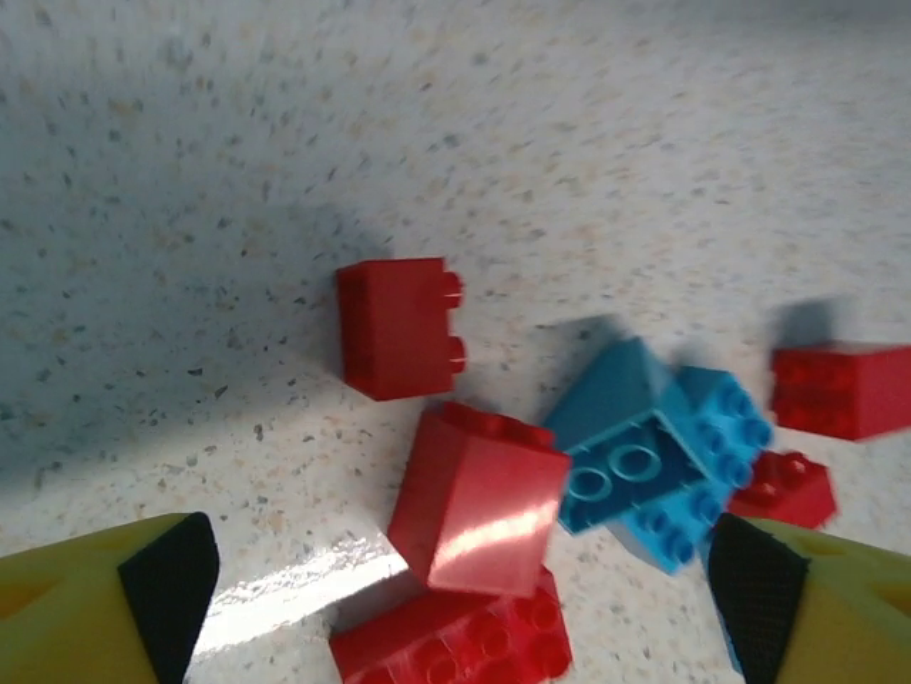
Does the tilted red brick measure wider than 20 mm across?
Options: Yes | No
-> Yes
Distance of the tilted red brick from the lens?
Options: 255 mm | 134 mm | 71 mm | 482 mm
-> 134 mm
